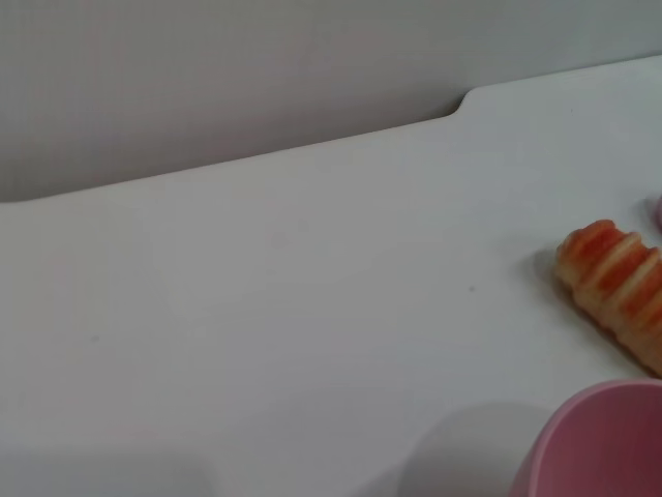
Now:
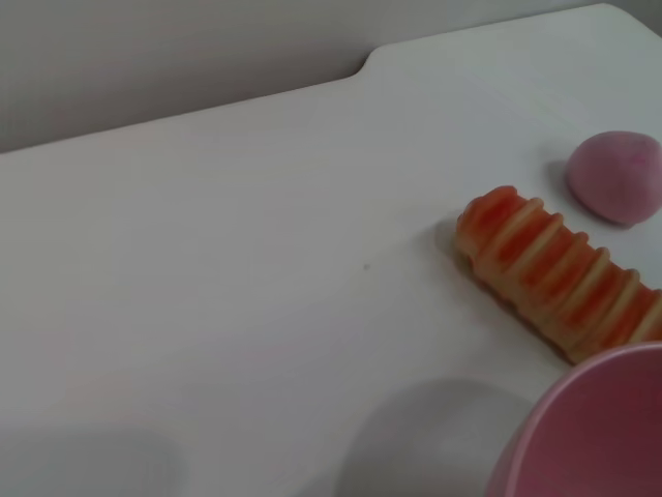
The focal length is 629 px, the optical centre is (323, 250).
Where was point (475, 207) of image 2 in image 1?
[576, 239]
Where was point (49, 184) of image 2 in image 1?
[196, 207]
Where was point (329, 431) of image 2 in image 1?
[444, 437]
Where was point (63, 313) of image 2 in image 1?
[213, 317]
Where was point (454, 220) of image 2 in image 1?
[553, 250]
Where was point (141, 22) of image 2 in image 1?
[275, 67]
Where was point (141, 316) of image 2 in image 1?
[277, 324]
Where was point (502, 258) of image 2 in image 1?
[602, 287]
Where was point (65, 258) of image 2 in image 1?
[213, 270]
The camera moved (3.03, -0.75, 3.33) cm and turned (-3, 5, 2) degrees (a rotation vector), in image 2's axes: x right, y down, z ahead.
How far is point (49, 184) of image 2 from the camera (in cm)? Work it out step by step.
Same point in image 1: (196, 207)
Lens distortion: small
Corrected for the turn = (196, 207) rotated by (3, -5, -2) degrees = (135, 178)
Disparity in x = 135 - 49 = 86 px
Pixels from centre = 135 - 323 = -188 px
Depth = (focal length × move right - pixels from centre × move ahead) / disparity = (629 × 3.03 - (-188) × 3.33) / 86 = (1905.87 - (-626.04)) / 86 = 2531.91 / 86 = 29.4 cm
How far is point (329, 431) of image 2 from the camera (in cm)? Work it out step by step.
Same point in image 1: (444, 437)
Lens distortion: small
Corrected for the turn = (444, 437) rotated by (3, -5, -2) degrees = (392, 396)
Disparity in x = 392 - 329 = 63 px
Pixels from centre = 392 - 323 = 69 px
Depth = (focal length × move right - pixels from centre × move ahead) / disparity = (629 × 3.03 - 69 × 3.33) / 63 = (1905.87 - 229.77) / 63 = 1676.1 / 63 = 26.6 cm
